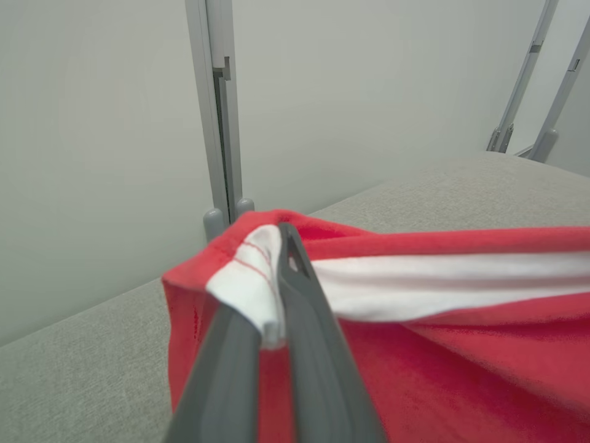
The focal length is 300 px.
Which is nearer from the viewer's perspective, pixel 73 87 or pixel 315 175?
pixel 73 87

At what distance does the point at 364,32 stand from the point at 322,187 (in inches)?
12.48

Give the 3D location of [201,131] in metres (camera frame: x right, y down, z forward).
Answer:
(-0.148, -0.142, 0.469)

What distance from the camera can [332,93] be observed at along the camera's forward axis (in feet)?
1.890

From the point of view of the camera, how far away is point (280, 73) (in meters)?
0.494

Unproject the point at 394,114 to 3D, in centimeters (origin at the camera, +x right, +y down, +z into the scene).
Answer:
(23.6, -25.0, 70.7)

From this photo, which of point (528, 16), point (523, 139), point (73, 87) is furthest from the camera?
point (523, 139)

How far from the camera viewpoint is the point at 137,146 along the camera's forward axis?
0.424 metres

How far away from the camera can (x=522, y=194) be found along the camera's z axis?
0.408 m

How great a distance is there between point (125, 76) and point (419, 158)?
746 mm

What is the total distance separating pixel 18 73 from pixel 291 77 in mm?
376

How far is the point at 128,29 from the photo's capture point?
1.149 ft

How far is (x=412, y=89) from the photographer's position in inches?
27.50

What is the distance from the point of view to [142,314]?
0.239 meters

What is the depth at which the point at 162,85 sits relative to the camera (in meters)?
0.404

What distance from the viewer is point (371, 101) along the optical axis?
645mm

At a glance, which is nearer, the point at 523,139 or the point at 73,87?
the point at 73,87

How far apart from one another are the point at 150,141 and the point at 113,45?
0.129 metres

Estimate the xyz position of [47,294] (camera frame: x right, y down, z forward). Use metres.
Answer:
(-0.387, 0.115, 0.446)

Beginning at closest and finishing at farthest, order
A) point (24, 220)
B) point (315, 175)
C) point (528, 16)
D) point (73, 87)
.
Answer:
1. point (73, 87)
2. point (24, 220)
3. point (315, 175)
4. point (528, 16)

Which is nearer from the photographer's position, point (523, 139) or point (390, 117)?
point (390, 117)

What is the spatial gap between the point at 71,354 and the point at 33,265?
30.7 centimetres

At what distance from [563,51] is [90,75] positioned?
3.986ft
